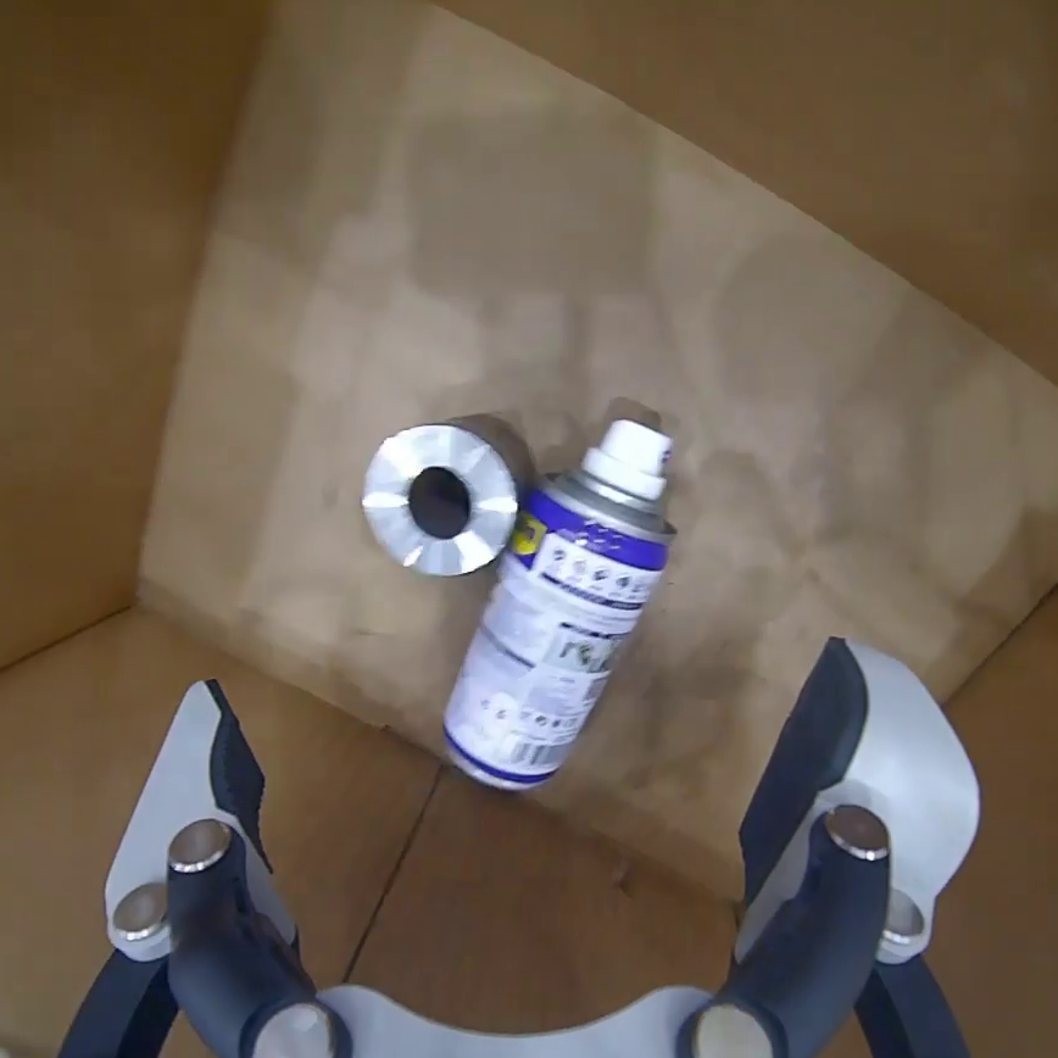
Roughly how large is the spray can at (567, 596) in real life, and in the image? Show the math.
True size: about 12.4 cm
Endpoints: (485, 781), (643, 425)
Size in the image = sqrt((643 - 485)^2 + (781 - 425)^2) = 389 px
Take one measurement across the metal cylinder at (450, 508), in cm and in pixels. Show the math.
True size: about 4.4 cm
Endpoints: (434, 423), (463, 573)
Size in the image = sqrt((463 - 434)^2 + (573 - 423)^2) = 153 px
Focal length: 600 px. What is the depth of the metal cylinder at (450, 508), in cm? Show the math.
Distance from the camera = focal length * true size / size in the image = 600 * 4.4 / 153 = 17.3 cm
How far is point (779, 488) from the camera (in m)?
0.19
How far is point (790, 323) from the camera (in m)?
0.17
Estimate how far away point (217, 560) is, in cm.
23.1
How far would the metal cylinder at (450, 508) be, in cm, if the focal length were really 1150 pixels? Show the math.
Distance from the camera = focal length * true size / size in the image = 1150 * 4.4 / 153 = 33.1 cm
